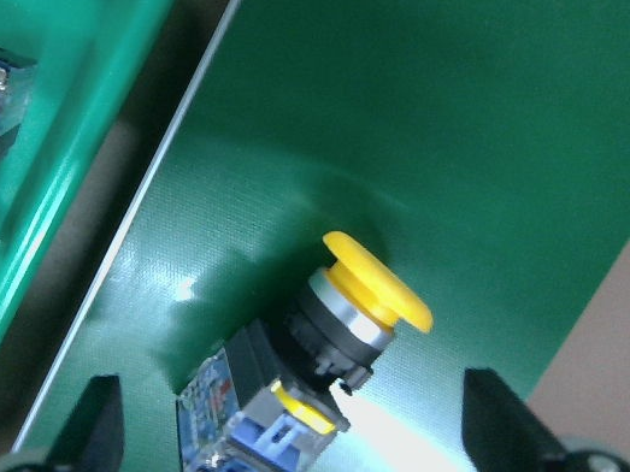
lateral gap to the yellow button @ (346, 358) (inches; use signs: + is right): +0.6
